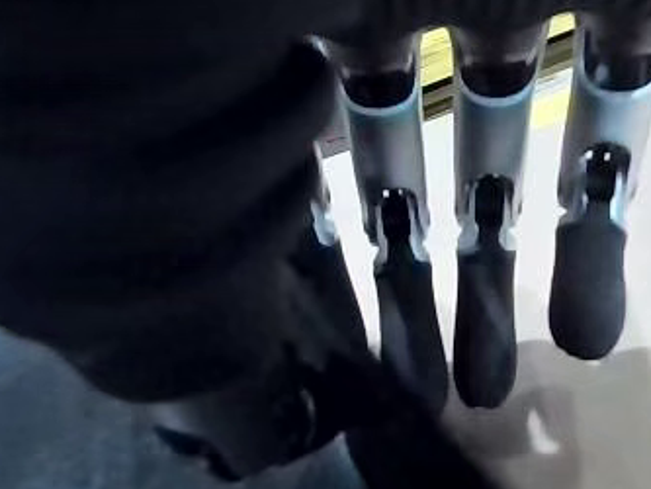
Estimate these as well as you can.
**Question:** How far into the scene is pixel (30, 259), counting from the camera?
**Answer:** 2.6in

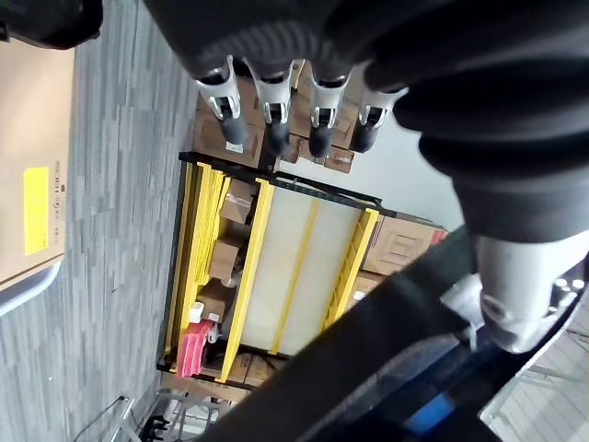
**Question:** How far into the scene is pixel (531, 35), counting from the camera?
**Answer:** 1.8in

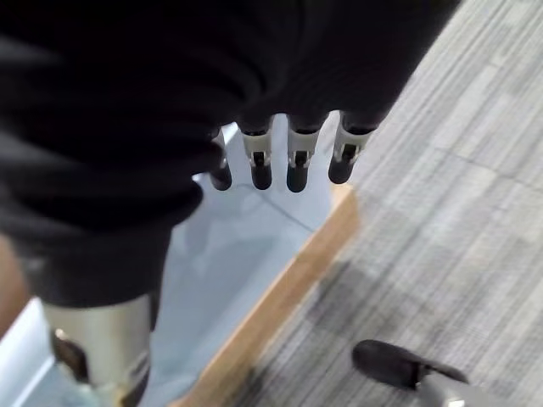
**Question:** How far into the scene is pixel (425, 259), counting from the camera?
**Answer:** 19.6in

